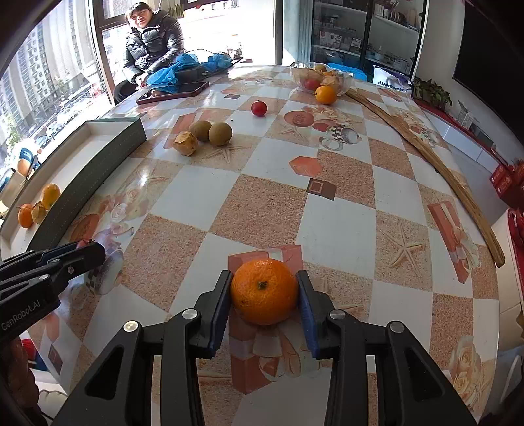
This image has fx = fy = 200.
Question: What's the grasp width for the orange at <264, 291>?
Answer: About 3.4 cm

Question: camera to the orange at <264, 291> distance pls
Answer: About 9.3 cm

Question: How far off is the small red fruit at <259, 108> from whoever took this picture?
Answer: About 23.6 cm

